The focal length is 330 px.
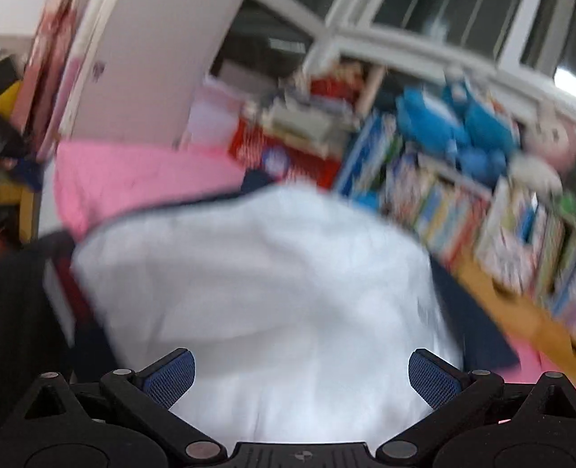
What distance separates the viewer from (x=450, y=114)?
713mm

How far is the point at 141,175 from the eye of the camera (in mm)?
554

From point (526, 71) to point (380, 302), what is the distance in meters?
0.822

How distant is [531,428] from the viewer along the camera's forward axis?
1.88 inches

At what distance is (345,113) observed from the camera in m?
0.785

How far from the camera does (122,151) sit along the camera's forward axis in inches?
25.55

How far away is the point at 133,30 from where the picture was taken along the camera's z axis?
59.5 cm

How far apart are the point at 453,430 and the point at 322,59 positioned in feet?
4.002

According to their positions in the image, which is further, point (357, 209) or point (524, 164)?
point (524, 164)

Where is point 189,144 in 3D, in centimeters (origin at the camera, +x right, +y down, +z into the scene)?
(-27.6, -25.5, 89.8)

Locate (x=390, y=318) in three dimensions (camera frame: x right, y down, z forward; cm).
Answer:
(11.6, 9.4, 35.7)

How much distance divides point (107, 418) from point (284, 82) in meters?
1.081

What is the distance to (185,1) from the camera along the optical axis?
2.092 ft

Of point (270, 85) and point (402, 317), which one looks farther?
point (270, 85)

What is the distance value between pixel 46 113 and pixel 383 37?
101.3 centimetres

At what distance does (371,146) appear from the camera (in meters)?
0.786

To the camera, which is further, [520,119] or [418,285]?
[520,119]

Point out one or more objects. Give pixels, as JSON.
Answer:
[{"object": "jacket", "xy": [260, 268]}]
